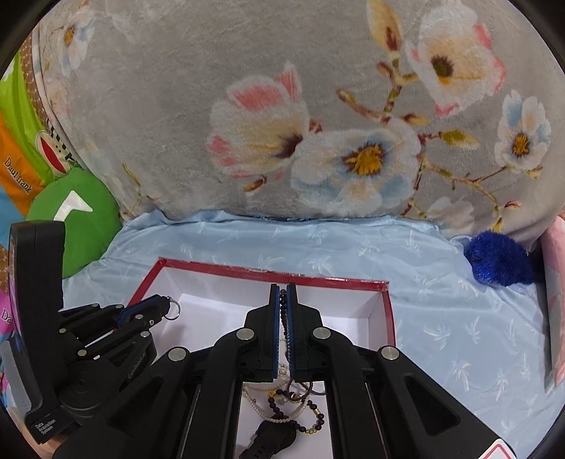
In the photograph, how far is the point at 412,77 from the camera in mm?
183

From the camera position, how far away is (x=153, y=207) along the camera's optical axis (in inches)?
18.29

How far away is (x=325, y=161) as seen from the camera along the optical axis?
1.065 ft

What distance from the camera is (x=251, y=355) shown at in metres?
0.072

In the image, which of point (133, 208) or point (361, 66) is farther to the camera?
point (133, 208)

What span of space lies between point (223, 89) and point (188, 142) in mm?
121

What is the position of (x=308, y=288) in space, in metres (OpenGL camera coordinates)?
(0.030, -0.063, -0.265)

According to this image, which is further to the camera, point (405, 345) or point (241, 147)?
point (241, 147)

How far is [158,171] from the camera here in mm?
379

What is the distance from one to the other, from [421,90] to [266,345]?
1.049 feet

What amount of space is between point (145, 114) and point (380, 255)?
47.3 centimetres

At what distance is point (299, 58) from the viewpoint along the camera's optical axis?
20.2 cm

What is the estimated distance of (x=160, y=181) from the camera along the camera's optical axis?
400mm

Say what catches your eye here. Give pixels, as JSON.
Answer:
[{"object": "dark beaded necklace", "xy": [283, 304]}]

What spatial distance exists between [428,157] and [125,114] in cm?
52.5

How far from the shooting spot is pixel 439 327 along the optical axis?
0.256 m

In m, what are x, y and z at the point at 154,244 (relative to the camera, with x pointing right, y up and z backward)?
(-0.294, -0.015, -0.438)

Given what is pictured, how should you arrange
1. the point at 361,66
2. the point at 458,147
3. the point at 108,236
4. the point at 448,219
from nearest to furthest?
1. the point at 361,66
2. the point at 458,147
3. the point at 448,219
4. the point at 108,236
